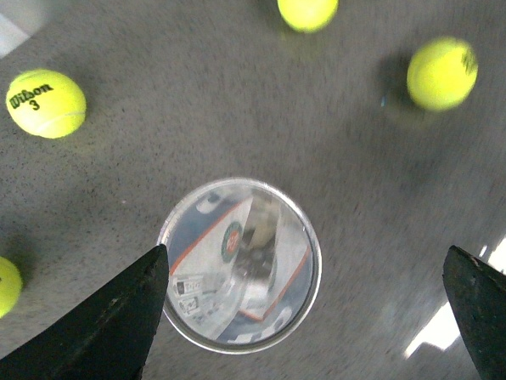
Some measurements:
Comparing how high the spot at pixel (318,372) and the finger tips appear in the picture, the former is lower.
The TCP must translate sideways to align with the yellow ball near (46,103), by 8.9 inches left.
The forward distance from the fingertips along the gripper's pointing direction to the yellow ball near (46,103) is 9.6 inches.
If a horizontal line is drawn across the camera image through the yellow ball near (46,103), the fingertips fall below it.
